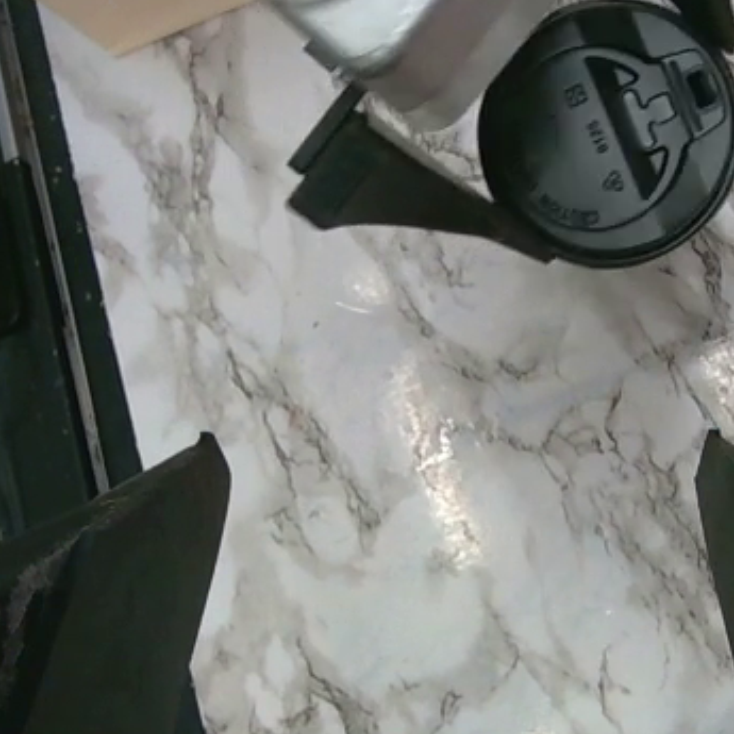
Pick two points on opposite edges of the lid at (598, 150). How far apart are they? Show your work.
Real size ≈ 7.7 cm
Edges: (534, 225), (695, 40)
Apparent size = √((695 − 534)² + (225 − 40)²) = 245 px
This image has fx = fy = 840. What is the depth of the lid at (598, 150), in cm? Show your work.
Depth = focal length × real size / apparent size = 840 × 7.7 / 245 = 26.4 cm
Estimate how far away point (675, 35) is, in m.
0.264
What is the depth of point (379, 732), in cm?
37.6
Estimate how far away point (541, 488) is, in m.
0.378
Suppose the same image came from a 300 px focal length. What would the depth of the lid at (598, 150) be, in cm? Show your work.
Depth = focal length × real size / apparent size = 300 × 7.7 / 245 = 9.4 cm
